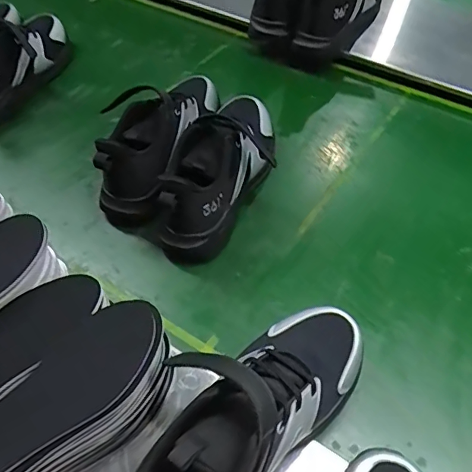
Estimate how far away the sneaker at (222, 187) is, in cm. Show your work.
Edge pixels: (260, 100), (164, 253)
Physical size across the line of sight ≈ 22.9 cm
Size in the image = √((260 - 164)² + (253 - 100)²) = 181 px
Focal length ≈ 470 px
Distance from the camera = focal length · physical size / size in the image = 470 · 22.9 / 181 = 59.5 cm
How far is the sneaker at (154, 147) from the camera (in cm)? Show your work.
Edge pixels: (200, 75), (112, 224)
Physical size across the line of sight ≈ 24.0 cm
Size in the image = √((200 - 112)² + (224 - 75)²) = 173 px
Distance from the camera = focal length · physical size / size in the image = 470 · 24.0 / 173 = 65.2 cm
